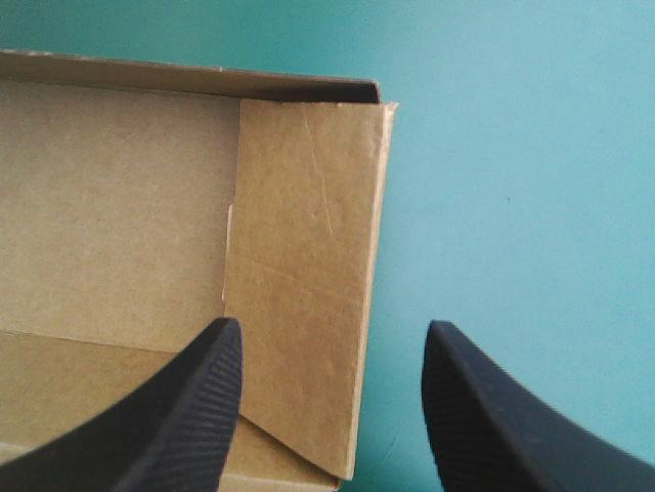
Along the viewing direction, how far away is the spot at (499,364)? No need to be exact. Roughly 0.34 m from the viewpoint.
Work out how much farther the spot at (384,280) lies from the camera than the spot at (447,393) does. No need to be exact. Something like 0.25 m.
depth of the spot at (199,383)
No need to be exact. About 0.09 m from the camera.
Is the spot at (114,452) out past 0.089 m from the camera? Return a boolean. False
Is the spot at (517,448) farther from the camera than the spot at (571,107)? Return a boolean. False
